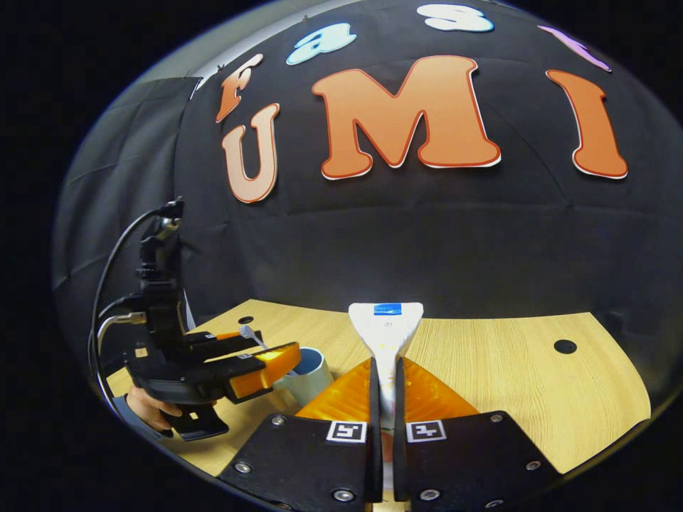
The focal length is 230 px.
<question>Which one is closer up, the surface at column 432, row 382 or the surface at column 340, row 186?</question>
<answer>surface at column 432, row 382</answer>
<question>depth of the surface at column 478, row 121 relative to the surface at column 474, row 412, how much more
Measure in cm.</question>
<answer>21.1</answer>
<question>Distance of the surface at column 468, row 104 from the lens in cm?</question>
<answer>26.6</answer>
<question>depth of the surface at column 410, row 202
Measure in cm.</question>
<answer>41.1</answer>
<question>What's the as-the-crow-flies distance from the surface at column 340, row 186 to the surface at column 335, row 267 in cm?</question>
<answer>22.4</answer>
